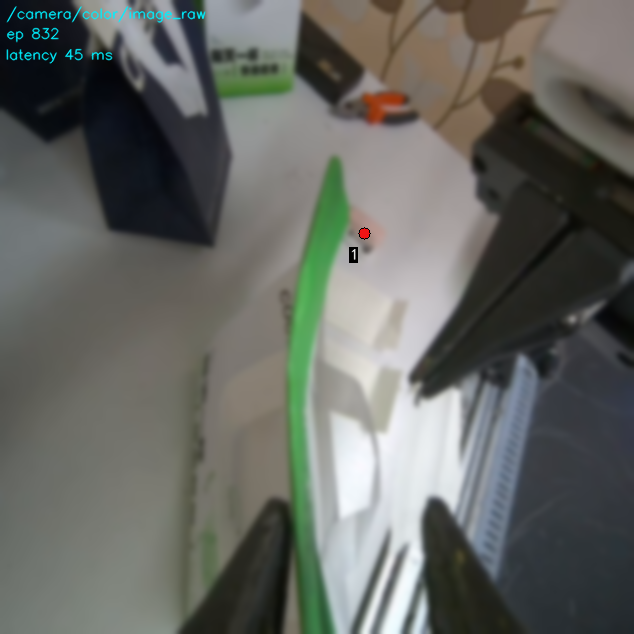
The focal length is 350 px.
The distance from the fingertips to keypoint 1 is 404 millimeters.
